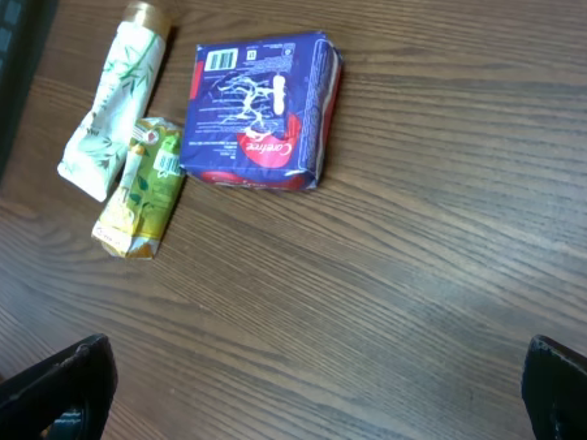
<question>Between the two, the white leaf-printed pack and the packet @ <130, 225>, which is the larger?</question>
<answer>The white leaf-printed pack.</answer>
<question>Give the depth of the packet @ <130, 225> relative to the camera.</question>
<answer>39.6 centimetres.</answer>
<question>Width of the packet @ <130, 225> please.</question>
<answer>5.3 centimetres.</answer>
